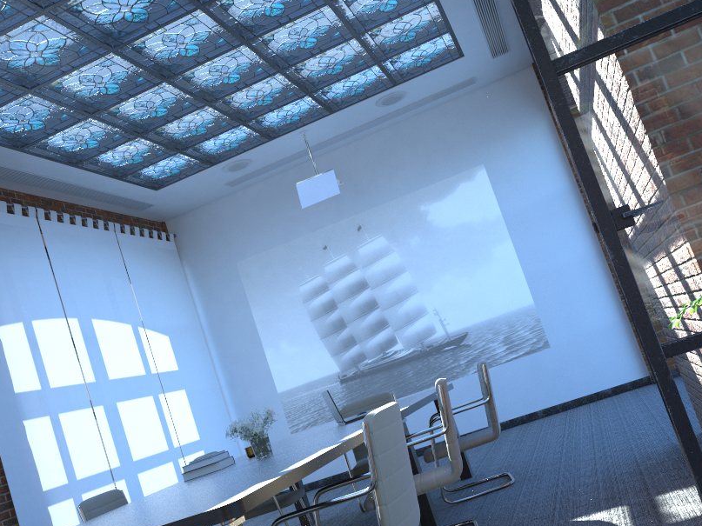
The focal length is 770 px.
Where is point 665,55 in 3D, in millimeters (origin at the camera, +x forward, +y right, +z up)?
(2073, 849, 560)

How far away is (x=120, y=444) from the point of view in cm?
773

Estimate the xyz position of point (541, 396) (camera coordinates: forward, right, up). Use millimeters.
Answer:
(9004, 2254, -1574)

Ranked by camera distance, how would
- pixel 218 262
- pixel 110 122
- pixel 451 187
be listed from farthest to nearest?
pixel 218 262 → pixel 451 187 → pixel 110 122

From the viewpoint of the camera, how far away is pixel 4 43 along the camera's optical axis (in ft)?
17.6

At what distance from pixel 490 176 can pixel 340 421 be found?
4.61m

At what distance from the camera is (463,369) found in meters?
9.29

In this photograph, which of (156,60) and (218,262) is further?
(218,262)

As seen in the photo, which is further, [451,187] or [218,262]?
[218,262]

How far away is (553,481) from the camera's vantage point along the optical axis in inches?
205

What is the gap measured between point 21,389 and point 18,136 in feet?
7.20

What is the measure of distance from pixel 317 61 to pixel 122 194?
3084 mm

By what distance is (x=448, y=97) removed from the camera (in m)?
9.41

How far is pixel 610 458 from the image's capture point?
5295 mm

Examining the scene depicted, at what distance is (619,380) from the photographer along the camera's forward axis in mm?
8767

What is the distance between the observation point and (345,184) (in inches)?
389

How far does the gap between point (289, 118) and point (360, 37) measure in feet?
5.37

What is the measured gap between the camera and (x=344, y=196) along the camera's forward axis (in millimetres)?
9861

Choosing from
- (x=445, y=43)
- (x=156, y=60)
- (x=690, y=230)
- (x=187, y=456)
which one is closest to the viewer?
(x=690, y=230)

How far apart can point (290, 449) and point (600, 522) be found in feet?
6.09

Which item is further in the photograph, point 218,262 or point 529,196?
point 218,262

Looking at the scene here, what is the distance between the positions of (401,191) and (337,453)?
6429 mm

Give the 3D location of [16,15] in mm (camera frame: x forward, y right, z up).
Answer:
(5125, -2162, 1604)
